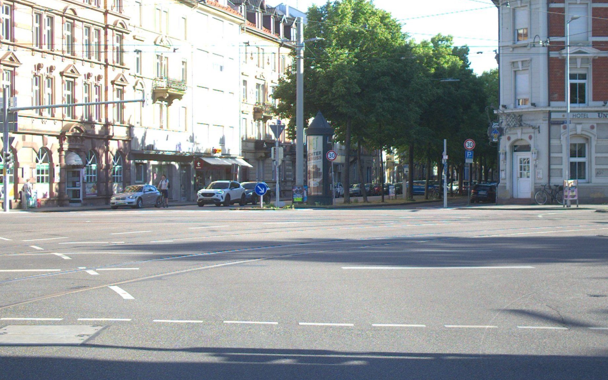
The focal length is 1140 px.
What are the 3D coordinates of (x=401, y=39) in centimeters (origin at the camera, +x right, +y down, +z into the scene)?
(594, -912, 6939)

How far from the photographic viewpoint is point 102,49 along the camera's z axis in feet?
235

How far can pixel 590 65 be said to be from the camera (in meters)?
57.5

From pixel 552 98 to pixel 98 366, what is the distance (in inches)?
2026

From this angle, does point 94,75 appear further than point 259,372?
Yes

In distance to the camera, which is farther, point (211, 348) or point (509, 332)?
point (509, 332)

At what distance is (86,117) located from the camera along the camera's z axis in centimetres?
6944

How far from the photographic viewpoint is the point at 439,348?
9.71 metres

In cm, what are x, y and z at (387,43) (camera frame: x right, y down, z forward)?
(501, -879, 6839)

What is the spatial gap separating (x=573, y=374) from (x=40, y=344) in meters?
4.26

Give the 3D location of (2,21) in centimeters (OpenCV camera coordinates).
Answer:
(-1597, -887, 6000)

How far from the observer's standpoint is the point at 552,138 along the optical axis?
189ft

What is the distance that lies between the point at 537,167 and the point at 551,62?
6.75m

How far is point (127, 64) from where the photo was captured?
74.4m

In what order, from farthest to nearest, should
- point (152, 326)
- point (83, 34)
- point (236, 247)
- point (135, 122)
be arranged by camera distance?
point (135, 122) > point (83, 34) > point (236, 247) > point (152, 326)

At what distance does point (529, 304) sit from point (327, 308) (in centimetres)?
235

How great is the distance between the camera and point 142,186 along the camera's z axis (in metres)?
67.7

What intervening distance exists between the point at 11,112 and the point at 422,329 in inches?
1999

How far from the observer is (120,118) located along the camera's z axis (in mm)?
73619

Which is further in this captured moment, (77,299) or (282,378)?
(77,299)

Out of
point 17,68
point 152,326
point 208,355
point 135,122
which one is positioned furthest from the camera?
point 135,122

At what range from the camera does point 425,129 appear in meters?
79.4

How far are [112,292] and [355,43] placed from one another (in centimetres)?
5566
